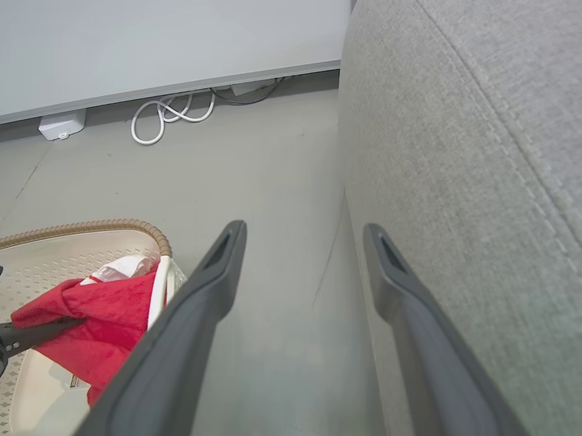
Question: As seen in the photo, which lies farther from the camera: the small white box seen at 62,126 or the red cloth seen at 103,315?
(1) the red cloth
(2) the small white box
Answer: (2) the small white box

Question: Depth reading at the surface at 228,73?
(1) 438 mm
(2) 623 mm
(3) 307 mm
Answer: (2) 623 mm

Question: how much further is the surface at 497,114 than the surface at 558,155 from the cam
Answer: 20 mm

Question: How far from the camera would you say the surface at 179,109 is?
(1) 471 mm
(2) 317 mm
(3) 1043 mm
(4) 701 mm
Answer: (4) 701 mm

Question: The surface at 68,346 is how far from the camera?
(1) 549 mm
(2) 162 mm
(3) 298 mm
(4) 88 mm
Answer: (3) 298 mm

